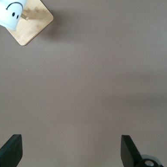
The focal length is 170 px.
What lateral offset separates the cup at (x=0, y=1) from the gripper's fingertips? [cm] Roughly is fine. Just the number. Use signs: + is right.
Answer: -15
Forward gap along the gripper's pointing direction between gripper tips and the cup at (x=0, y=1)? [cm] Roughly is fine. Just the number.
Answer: 17
